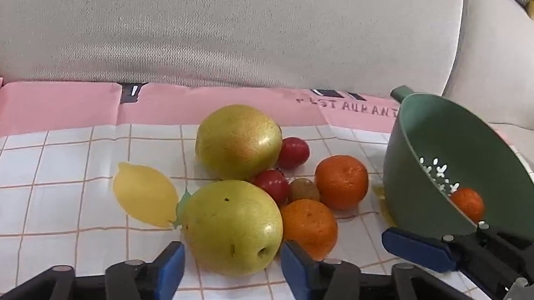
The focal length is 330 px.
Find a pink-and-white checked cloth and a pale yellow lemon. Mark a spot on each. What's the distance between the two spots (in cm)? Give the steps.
Pink-and-white checked cloth: pixel (9, 192), depth ≈ 23.4 cm
Pale yellow lemon: pixel (144, 193), depth ≈ 25.0 cm
Offset across the image ≈ 12.2 cm
Depth offset = 25.0 − 23.4 = 1.6 cm
Total distance = √(offset across the image² + depth offset²) = √(12.2² + 1.6²) = 12.3 cm
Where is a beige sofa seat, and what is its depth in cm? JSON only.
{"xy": [186, 7], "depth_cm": 35.7}
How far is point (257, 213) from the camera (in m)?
0.194
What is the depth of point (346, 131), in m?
0.354
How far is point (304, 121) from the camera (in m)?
0.353
